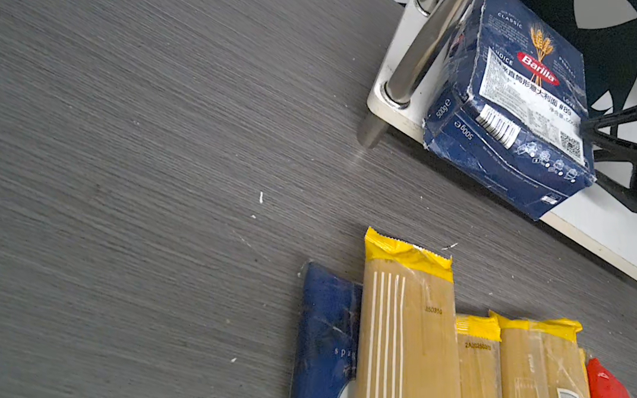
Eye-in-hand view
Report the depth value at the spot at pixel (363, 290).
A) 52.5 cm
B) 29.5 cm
B
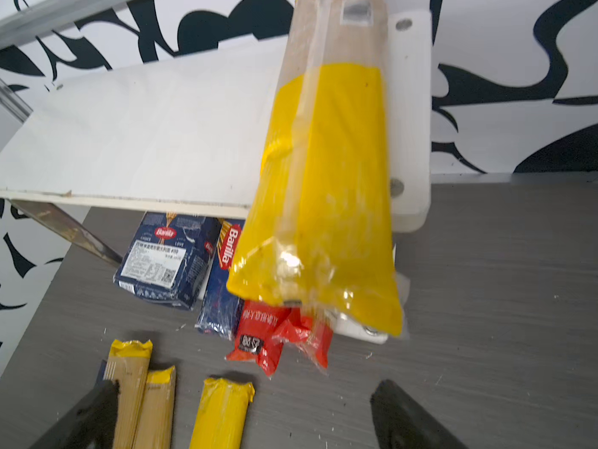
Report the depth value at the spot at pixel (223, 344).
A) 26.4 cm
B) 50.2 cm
B
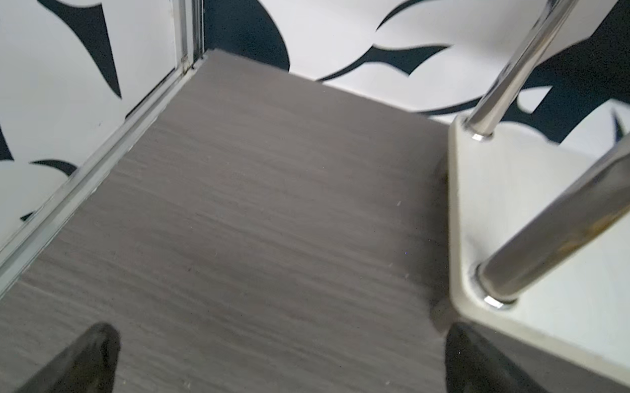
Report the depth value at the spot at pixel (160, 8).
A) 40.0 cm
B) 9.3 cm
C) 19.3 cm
A
